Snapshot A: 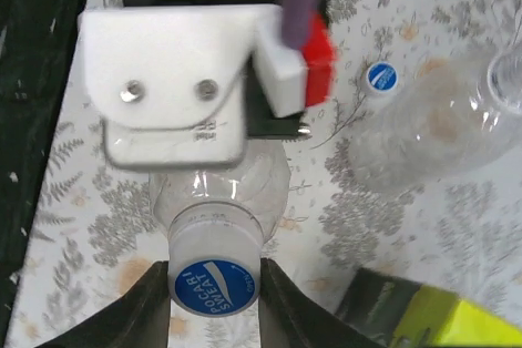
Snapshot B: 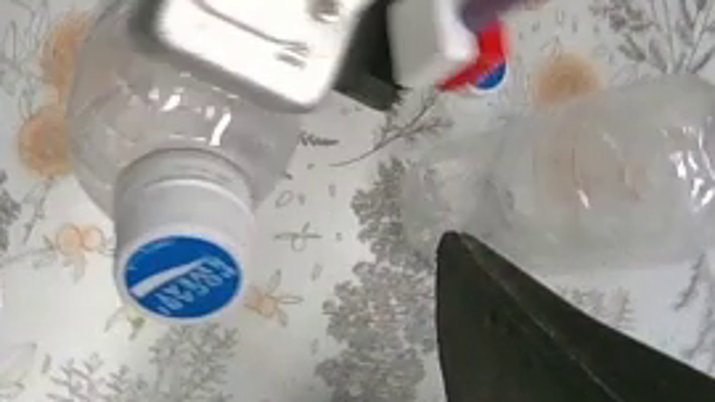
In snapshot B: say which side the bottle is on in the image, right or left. right
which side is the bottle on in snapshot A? right
